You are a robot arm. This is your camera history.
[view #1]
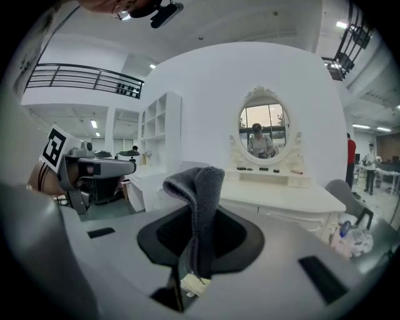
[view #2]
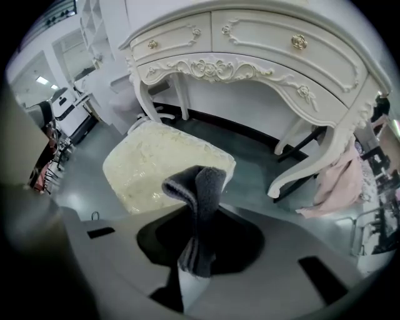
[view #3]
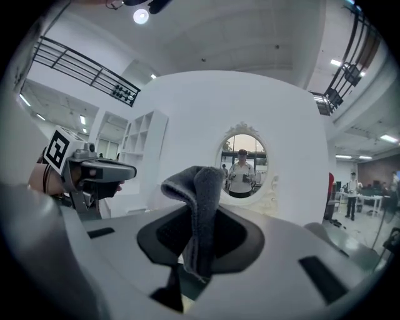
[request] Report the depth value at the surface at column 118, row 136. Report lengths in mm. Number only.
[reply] 3775
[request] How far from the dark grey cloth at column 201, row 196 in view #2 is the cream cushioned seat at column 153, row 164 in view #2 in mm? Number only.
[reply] 162
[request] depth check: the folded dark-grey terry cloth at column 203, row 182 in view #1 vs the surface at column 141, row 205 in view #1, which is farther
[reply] surface at column 141, row 205 in view #1
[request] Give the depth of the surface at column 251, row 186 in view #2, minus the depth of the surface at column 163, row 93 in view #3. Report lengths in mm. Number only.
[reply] -1005
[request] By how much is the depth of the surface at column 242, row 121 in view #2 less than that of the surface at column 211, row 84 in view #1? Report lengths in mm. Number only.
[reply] 219
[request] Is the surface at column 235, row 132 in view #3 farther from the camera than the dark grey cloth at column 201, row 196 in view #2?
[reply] yes
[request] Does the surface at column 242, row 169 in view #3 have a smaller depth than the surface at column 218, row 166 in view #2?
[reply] no
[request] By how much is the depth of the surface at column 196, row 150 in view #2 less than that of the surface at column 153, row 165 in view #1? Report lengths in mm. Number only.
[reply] 1348
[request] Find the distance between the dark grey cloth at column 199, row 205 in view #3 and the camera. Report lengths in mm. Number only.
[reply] 87
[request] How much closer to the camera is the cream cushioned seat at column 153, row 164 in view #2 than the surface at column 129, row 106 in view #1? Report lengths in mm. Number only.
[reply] 2084
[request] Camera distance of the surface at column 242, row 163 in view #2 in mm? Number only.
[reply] 671
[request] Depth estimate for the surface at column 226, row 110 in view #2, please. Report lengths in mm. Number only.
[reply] 724
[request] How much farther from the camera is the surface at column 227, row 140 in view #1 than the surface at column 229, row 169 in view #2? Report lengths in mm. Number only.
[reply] 673
